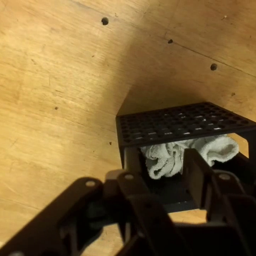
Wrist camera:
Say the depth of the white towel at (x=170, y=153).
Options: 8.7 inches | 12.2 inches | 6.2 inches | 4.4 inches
12.2 inches
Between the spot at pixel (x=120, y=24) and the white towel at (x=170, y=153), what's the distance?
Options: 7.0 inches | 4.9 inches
7.0 inches
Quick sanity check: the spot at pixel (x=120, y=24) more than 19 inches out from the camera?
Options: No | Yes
No
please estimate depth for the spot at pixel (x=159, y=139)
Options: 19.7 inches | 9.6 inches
9.6 inches
